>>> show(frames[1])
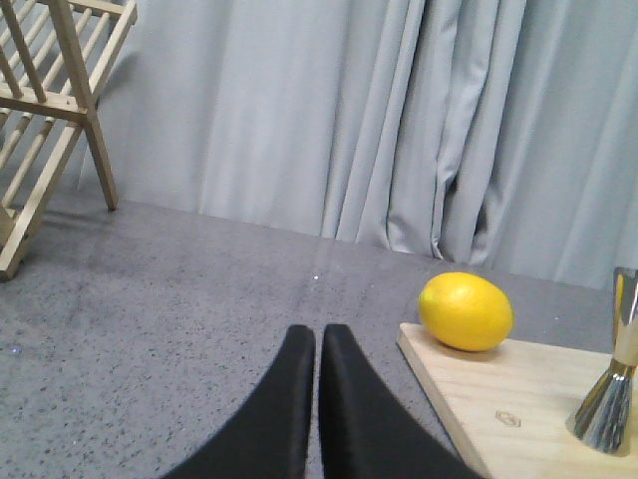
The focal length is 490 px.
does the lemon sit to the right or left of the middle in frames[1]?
right
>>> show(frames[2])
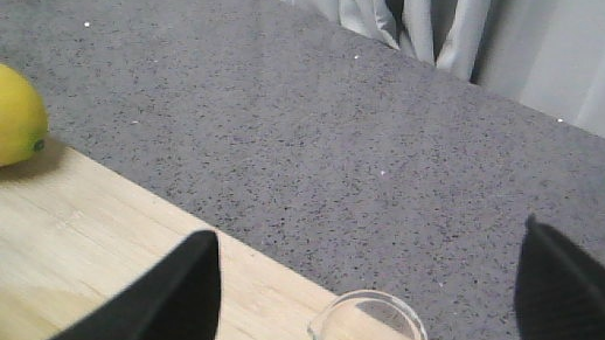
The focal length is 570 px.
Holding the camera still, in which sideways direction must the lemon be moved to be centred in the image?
right
